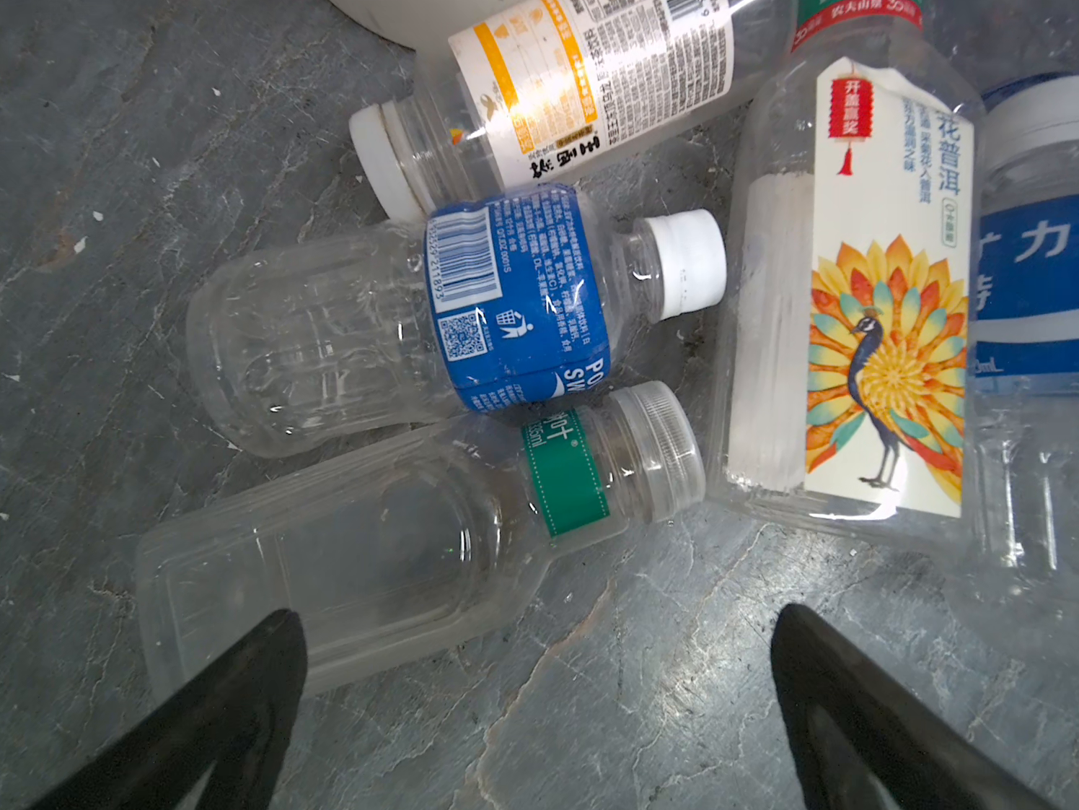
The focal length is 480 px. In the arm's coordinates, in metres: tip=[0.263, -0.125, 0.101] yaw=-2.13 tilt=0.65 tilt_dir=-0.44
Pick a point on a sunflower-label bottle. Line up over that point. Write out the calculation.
Sunflower-label bottle: pixel (840, 403)
Going straight down, the gripper lands at: (556, 556)
Gap right in the image ≈ 0.074 m
Gap up in the image ≈ 0.045 m
Image right, in the arm's axes = (cos(yaw), sin(yaw)) = (cos(-2.13), sin(-2.13)) = (-0.531, -0.848)
Image up, in the arm's axes = (-sin(yaw), cos(yaw)) = (0.848, -0.531)
Move = gap right × image right + gap up × image up = 0.074 × (-0.531, -0.848) + 0.045 × (0.848, -0.531) = (-0.001, -0.087) m
Goal = tip + move = (0.263, -0.125) + (-0.001, -0.087) = (0.262, -0.212) m
Distance to move = √((-0.001)² + (-0.087)²) = 0.087 m
Lined up already (within 0.02 m)? 0.087 ≥ 0.02, so no
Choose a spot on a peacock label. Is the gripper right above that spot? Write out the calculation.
Peacock label: pixel (893, 148)
Going straight down, the gripper lands at: (556, 556)
Gap right in the image ≈ 0.096 m
Gap up in the image ≈ 0.109 m
Image right, in the arm's axes = (cos(yaw), sin(yaw)) = (cos(-2.13), sin(-2.13)) = (-0.531, -0.848)
Image up, in the arm's axes = (-sin(yaw), cos(yaw)) = (0.848, -0.531)
Move = gap right × image right + gap up × image up = 0.096 × (-0.531, -0.848) + 0.109 × (0.848, -0.531) = (0.041, -0.139) m
Goal = tip + move = (0.263, -0.125) + (0.041, -0.139) = (0.304, -0.264) m
Distance to move = √(0.041² + (-0.139)²) = 0.145 m
Lined up (within 0.02 m)? 0.145 ≥ 0.02, so no
